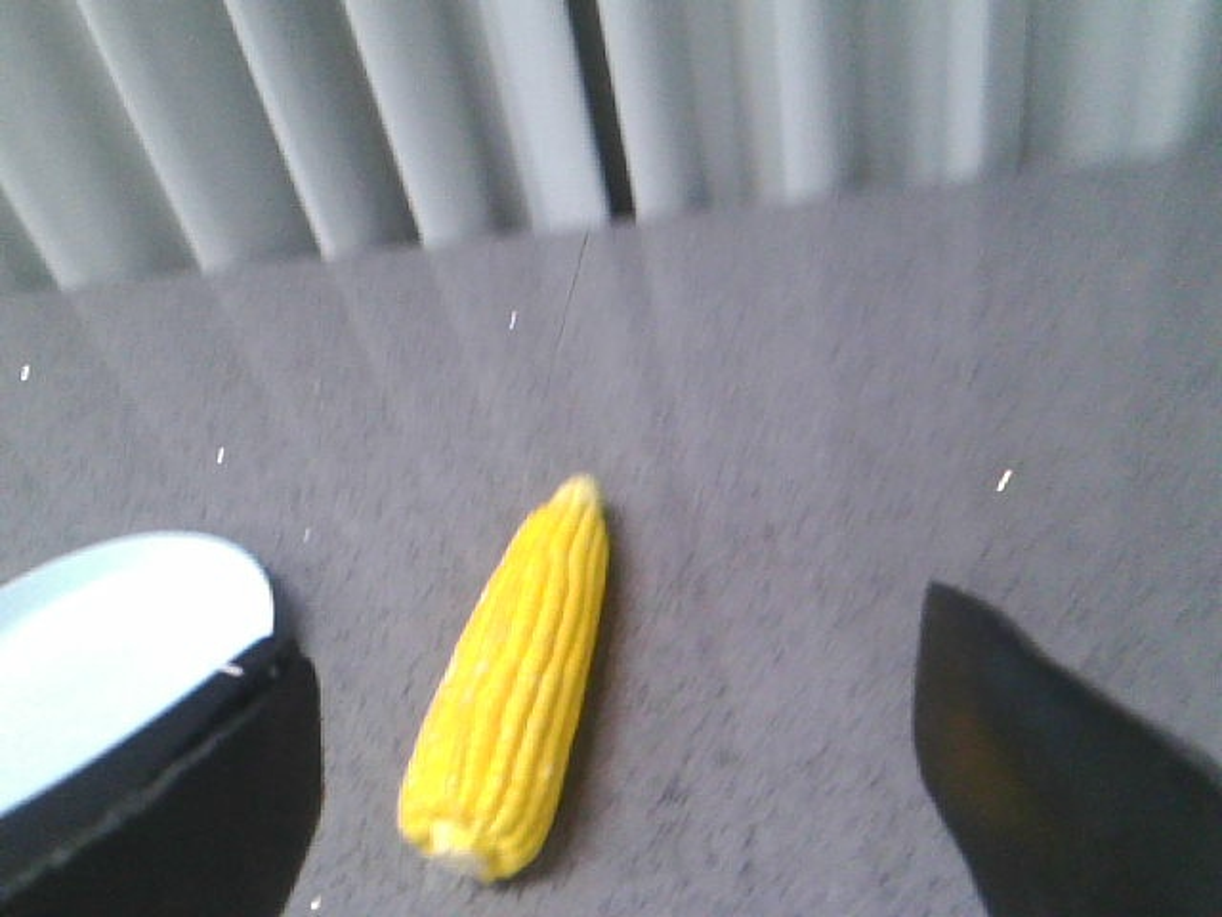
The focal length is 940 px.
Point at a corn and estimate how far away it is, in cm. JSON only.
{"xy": [489, 755], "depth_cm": 30.3}
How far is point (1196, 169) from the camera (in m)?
0.617
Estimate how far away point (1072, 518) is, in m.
0.397
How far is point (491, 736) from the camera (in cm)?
30.8
